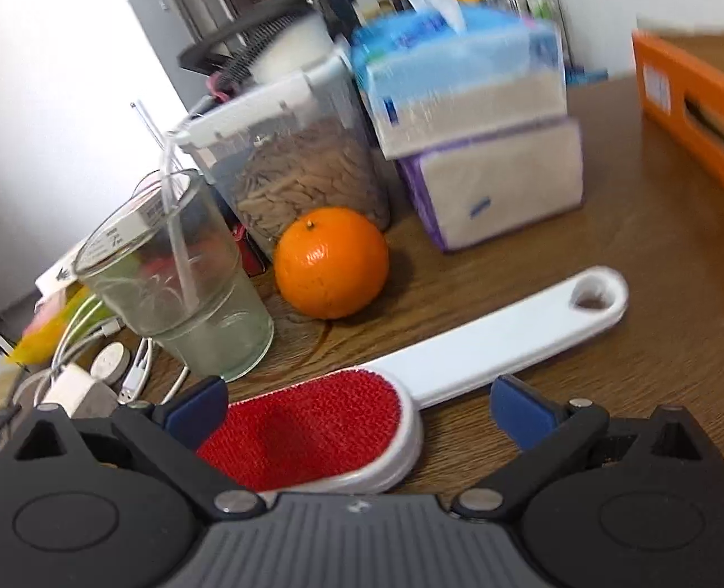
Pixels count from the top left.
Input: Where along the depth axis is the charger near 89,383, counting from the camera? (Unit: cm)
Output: Measured from the camera, the charger near 89,383 is 24.0 centimetres away.
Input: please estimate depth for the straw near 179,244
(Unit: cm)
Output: Along the camera's viewing axis, the straw near 179,244 is 18.8 centimetres out.
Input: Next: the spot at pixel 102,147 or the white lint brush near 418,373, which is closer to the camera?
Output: Out of the spot at pixel 102,147 and the white lint brush near 418,373, closest to the camera is the white lint brush near 418,373.
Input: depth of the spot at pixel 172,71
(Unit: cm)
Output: From the look of it, the spot at pixel 172,71 is 207.5 centimetres from the camera.
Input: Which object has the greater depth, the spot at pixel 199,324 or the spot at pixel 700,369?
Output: Between the spot at pixel 199,324 and the spot at pixel 700,369, the one lying at greater depth is the spot at pixel 199,324.
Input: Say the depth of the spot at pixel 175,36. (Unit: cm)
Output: The scene depth at the spot at pixel 175,36 is 222.3 centimetres.
